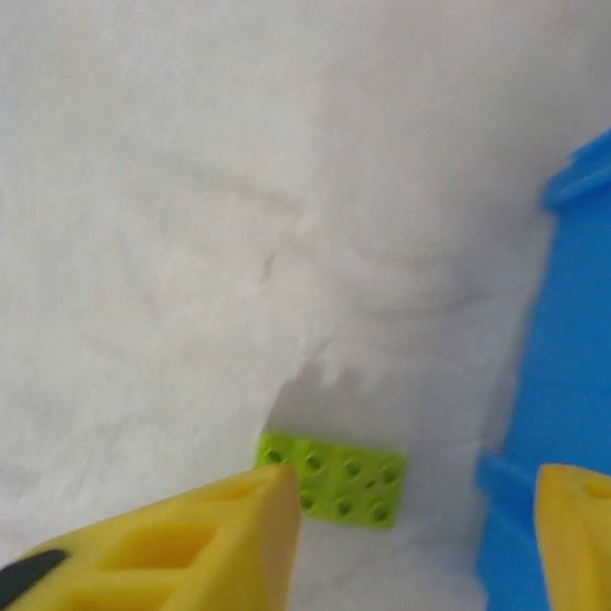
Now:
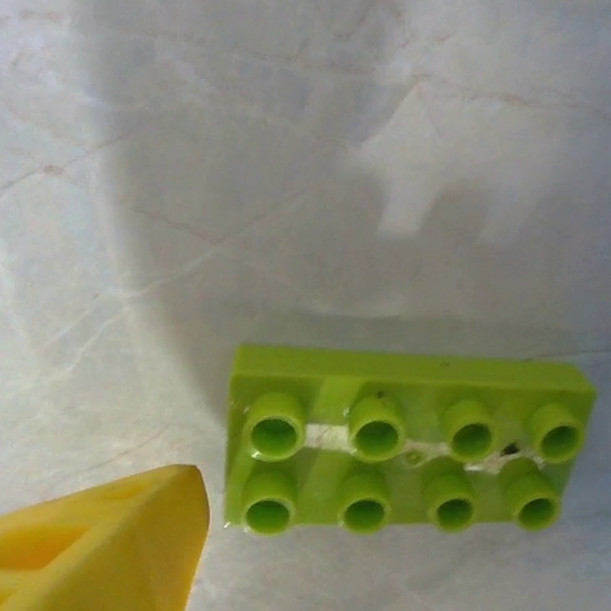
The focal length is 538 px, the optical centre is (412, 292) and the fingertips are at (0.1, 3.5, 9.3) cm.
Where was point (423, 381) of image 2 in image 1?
[333, 445]
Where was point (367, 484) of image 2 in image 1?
[306, 487]
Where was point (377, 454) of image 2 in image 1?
[312, 473]
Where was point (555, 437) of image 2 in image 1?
[386, 474]
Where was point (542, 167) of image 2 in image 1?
[380, 364]
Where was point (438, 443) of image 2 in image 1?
[337, 474]
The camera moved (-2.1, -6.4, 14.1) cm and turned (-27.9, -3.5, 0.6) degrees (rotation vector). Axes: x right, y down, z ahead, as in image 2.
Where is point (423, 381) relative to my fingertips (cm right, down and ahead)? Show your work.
In image 1: (333, 445)
Lens distortion: small
Without the rotation = (333, 445) rotated by (27.9, 3.5, -0.6) degrees = (368, 178)
Parallax in y = 178 − 381 = -203 px
Pixels from centre = 178 − 292 = -114 px
Depth = (focal length × move down − pixels from centre × move ahead) / parallax = (538 × (-6.4) − (-114) × 14.1) / (-203) = (-3443.2 − (-1607.4)) / (-203) = -1835.8 / (-203) = 9.0 cm
Right of the camera = (x − centre x) × depth / focal length = (423 − 412) × 9.0 / 538 = 0.2 cm
Down from the camera = (y − centre y) × depth / focal length = (381 − 292) × 9.0 / 538 = 1.5 cm
Offset = (right, down, depth) − fingertips = (0.2, 1.5, 9.0) − (0.1, 3.5, 9.3) = (0.1, -2.0, -0.3) cm
Is that point where the fingertips would close? no
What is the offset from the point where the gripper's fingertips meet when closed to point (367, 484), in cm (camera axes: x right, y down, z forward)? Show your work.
In image 1: (306, 487)
Lens distortion: small
Without the rotation = (306, 487) rotated by (27.9, 3.5, -0.6) degrees = (345, 217)
Parallax in y = 217 − 484 = -267 px
Pixels from centre = 217 − 292 = -75 px
Depth = (focal length × move down − pixels from centre × move ahead) / parallax = (538 × (-6.4) − (-75) × 14.1) / (-267) = (-3443.2 − (-1057.5)) / (-267) = -2385.7 / (-267) = 8.9 cm
Right of the camera = (x − centre x) × depth / focal length = (367 − 412) × 8.9 / 538 = -0.7 cm
Down from the camera = (y − centre y) × depth / focal length = (484 − 292) × 8.9 / 538 = 3.2 cm
Offset = (right, down, depth) − fingertips = (-0.7, 3.2, 8.9) − (0.1, 3.5, 9.3) = (-0.8, -0.3, -0.4) cm
Is that point where the fingertips would close? yes
